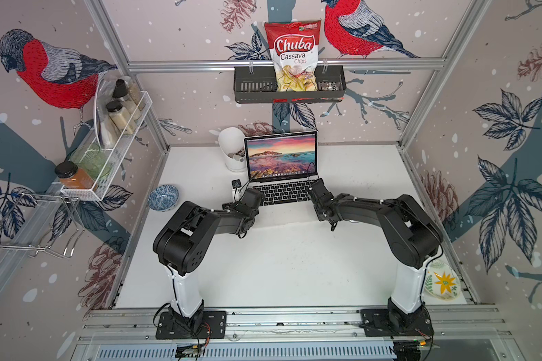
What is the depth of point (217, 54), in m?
0.952
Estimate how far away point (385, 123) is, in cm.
122.2
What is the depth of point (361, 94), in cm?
110.3
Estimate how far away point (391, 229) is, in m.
0.520
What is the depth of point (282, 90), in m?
0.885
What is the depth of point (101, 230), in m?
0.839
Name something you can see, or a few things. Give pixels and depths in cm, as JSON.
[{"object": "green glass jar", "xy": [97, 164], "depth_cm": 67.8}, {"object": "white wire spice shelf", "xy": [120, 107], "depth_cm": 76.3}, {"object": "red cassava chips bag", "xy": [295, 55], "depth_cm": 84.0}]
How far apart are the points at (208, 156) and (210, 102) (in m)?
0.262
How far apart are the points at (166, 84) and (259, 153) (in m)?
0.481
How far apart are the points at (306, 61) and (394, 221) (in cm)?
59.5
